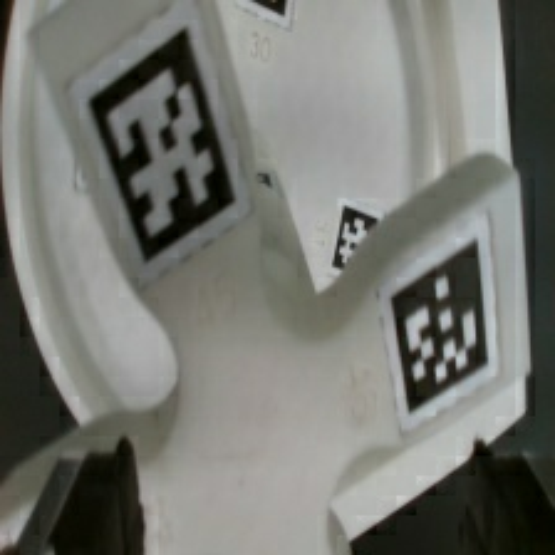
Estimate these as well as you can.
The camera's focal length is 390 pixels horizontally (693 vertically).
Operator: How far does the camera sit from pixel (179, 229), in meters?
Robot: 0.081 meters from the camera.
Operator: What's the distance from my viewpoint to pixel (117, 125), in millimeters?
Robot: Somewhere near 74 millimeters.
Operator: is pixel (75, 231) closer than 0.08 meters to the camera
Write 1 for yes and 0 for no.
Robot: 0
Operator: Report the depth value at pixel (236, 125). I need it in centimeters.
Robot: It's roughly 7.8 centimeters from the lens.
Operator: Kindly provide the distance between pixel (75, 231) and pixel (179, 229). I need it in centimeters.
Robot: Best guess: 13.4 centimeters.
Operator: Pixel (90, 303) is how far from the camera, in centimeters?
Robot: I'd say 19.9 centimeters.
